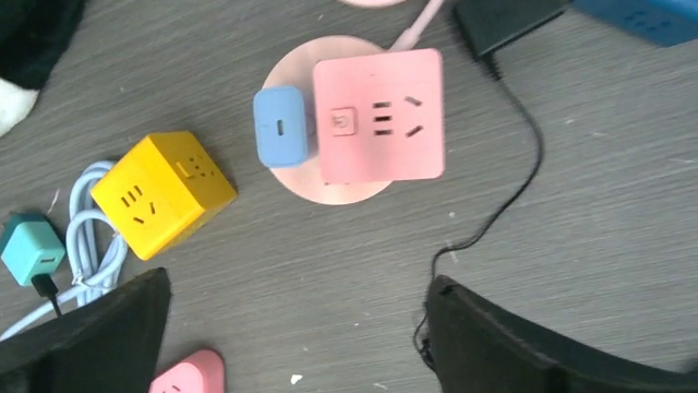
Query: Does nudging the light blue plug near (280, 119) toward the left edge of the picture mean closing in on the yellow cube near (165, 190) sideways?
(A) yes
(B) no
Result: A
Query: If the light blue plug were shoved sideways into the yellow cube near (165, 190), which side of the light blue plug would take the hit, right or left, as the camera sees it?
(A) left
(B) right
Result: A
